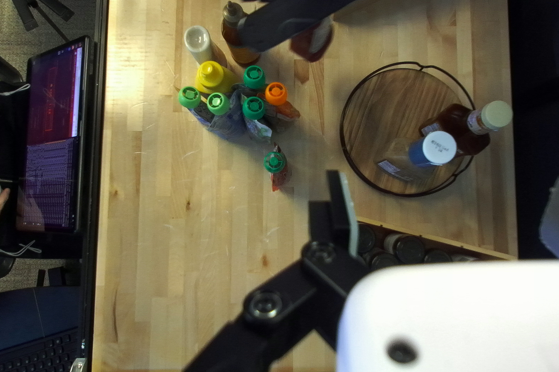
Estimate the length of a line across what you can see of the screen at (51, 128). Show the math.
Physical size ≈ 35.1 cm
Edge pixels: (45, 229), (57, 49)
Size in pixels = √((57 - 45)² + (229 - 49)²) = 180 px
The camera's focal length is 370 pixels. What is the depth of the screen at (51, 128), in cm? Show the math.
Distance = focal length · physical size / size in pixels = 370 · 35.1 / 180 = 72.2 cm
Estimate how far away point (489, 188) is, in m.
0.683
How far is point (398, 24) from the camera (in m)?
0.706
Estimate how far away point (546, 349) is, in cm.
6.6
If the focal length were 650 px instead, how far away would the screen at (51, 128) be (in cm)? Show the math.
Distance = focal length · physical size / size in pixels = 650 · 35.1 / 180 = 126.8 cm
